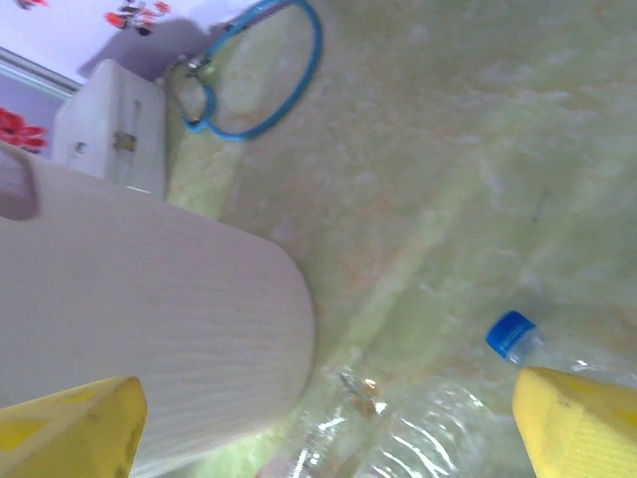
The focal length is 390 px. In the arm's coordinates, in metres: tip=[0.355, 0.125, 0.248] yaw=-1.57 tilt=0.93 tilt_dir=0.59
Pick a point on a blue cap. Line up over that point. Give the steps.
Blue cap: at (508, 331)
Going straight down, the gripper lands at: (527, 365)
Error right in the image ≈ -0.002 m
Error up in the image ≈ 0.022 m
Image right, in the arm's axes = (cos(yaw), sin(yaw)) = (cos(-1.57), sin(-1.57)) = (0.001, -1.000)
Image up, in the arm's axes = (-sin(yaw), cos(yaw)) = (1.000, 0.001)
Move = error right × image right + error up × image up = -0.002 × (0.001, -1.000) + 0.022 × (1.000, 0.001) = (0.022, 0.002) m
Goal = tip + move = (0.355, 0.125) + (0.022, 0.002) = (0.377, 0.127) m
Length of the move = √(0.022² + 0.002²) = 0.022 m
Lined up to begin with (within 0.02 m)? 0.022 ≥ 0.02, so no
